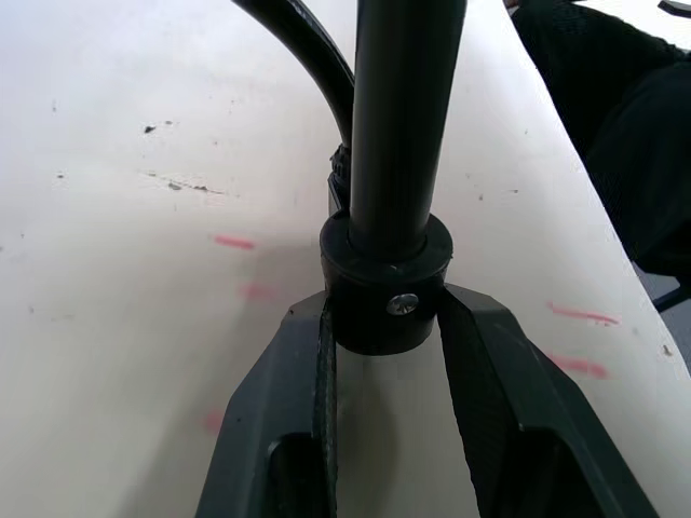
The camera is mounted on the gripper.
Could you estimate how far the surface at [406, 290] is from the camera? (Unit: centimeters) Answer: 8.2
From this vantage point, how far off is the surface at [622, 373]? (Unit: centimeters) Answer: 11.5
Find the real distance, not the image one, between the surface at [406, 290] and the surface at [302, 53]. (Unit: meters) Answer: 0.049
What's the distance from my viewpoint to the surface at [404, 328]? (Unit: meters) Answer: 0.091
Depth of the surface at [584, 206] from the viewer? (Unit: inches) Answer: 6.7
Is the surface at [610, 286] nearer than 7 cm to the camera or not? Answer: No.
